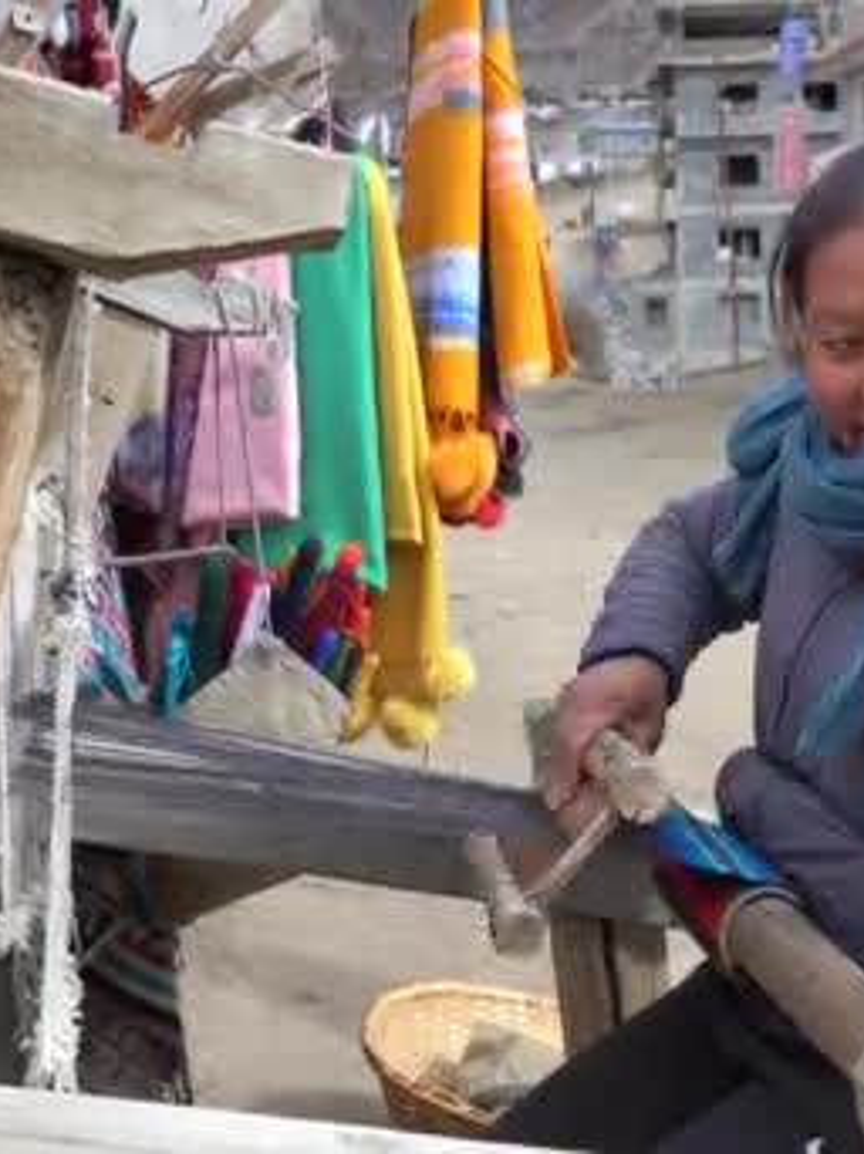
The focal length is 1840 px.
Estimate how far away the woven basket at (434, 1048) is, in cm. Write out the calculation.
Edges: (363, 1053), (562, 1053)
Actual size ≈ 37.0 cm
Apparent size = 562 - 363 = 199 px
Distance = focal length * actual size / apparent size = 1840 * 37.0 / 199 = 342.1 cm
